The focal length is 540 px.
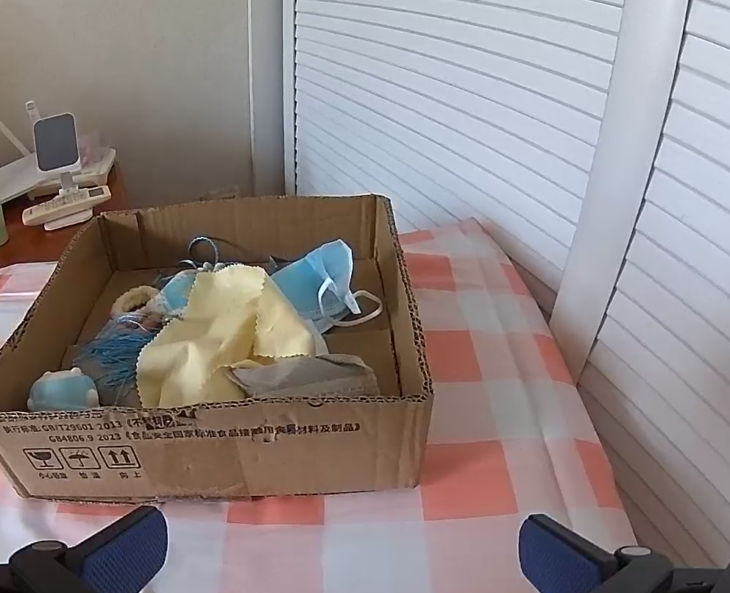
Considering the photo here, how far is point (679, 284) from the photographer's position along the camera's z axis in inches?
13.28

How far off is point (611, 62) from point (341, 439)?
1.162 ft

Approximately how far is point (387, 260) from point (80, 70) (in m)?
0.77

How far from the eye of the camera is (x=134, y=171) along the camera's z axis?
3.270 feet

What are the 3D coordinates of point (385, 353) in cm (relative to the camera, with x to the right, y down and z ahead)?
(1.4, 3.9, 37.6)

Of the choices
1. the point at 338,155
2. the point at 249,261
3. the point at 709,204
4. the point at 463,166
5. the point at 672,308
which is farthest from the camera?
the point at 338,155

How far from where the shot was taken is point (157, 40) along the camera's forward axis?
0.88 meters

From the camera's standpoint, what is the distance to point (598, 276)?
0.40 metres

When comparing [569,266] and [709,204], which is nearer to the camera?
[709,204]

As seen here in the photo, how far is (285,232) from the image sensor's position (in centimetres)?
47.6

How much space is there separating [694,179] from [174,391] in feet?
1.18

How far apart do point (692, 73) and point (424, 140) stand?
395 millimetres

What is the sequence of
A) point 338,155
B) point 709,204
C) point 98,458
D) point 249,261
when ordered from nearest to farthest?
point 98,458 < point 709,204 < point 249,261 < point 338,155

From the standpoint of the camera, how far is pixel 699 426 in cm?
33.6

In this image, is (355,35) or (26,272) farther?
(355,35)

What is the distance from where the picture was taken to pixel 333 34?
792 mm

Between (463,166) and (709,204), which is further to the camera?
(463,166)

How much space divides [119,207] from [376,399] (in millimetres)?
645

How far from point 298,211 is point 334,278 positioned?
143mm

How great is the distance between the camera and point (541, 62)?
44.9cm

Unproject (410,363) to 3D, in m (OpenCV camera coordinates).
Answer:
(0.026, 0.037, 0.307)

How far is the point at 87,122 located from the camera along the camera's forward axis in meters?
0.90

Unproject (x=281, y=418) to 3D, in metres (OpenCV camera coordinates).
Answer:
(-0.040, 0.058, 0.258)
